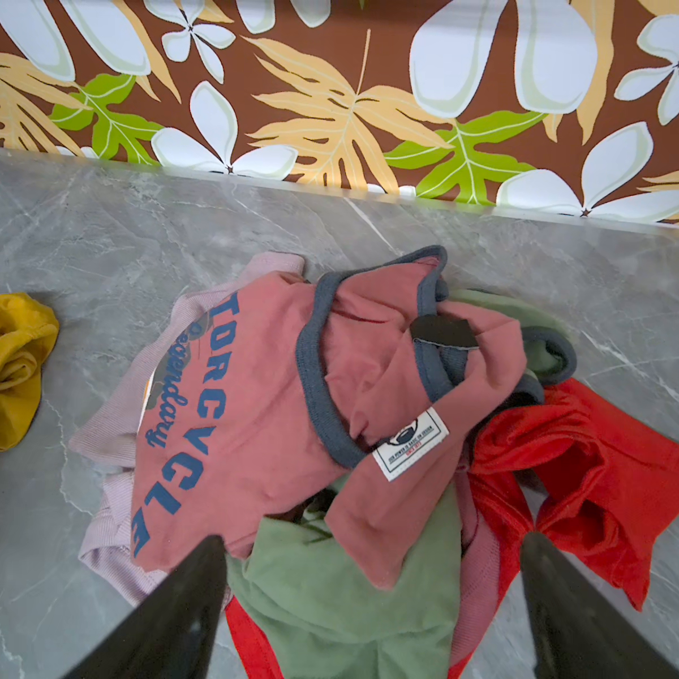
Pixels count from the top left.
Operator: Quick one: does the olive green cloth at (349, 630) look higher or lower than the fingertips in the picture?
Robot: lower
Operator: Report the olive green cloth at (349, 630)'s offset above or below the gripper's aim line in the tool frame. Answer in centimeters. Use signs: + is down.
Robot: 13.8
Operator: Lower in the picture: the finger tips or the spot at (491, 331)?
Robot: the finger tips
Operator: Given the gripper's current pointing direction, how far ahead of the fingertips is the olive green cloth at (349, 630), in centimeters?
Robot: 5.6
